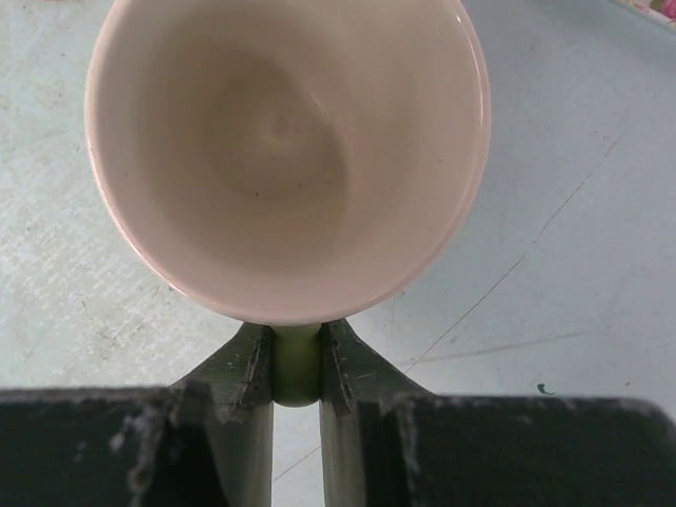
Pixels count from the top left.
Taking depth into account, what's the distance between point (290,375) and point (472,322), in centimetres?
About 14.2 cm.

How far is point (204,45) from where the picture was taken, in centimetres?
It's roughly 10.6 cm from the lens.

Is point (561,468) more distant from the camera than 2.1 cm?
Yep.

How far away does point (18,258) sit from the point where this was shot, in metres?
Estimated at 0.186 m.

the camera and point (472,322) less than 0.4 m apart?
Yep.

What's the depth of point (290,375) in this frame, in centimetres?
It's 12.3 cm away.

